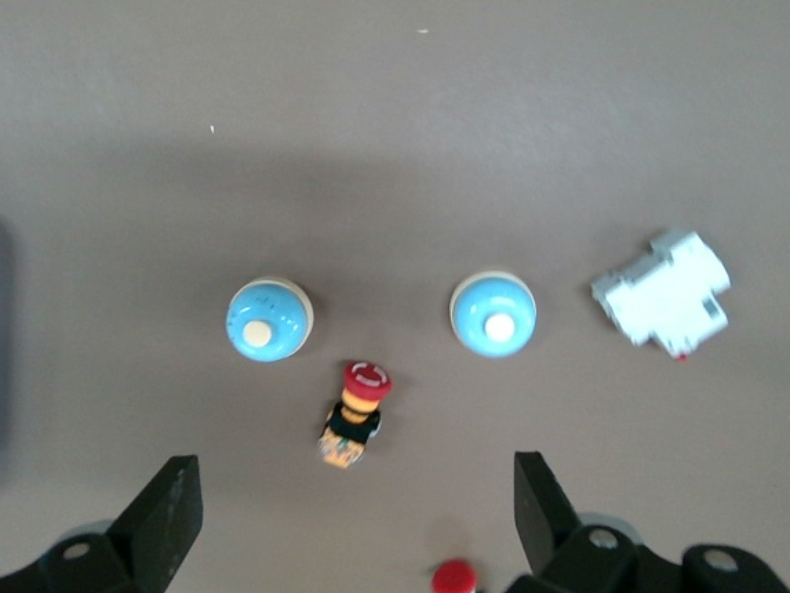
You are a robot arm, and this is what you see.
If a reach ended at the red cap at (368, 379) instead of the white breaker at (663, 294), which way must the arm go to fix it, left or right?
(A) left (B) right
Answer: B
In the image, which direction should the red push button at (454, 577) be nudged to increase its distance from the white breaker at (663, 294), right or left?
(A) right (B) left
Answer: B
